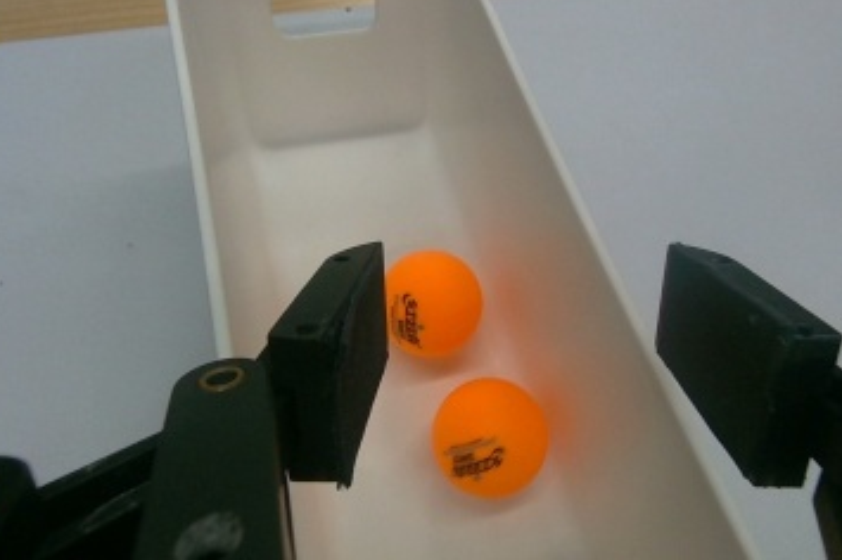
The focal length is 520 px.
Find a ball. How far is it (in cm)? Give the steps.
Location: (492, 430)
Edges: (489, 378), (489, 497)
Apparent size = 497 - 378 = 119 px
Real size ≈ 3.9 cm
Distance = focal length * real size / apparent size = 520 * 3.9 / 119 = 17.0 cm
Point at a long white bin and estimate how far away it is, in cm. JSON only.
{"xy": [368, 138], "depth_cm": 25.5}
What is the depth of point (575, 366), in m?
0.164
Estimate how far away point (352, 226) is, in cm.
23.4
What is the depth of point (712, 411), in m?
0.088
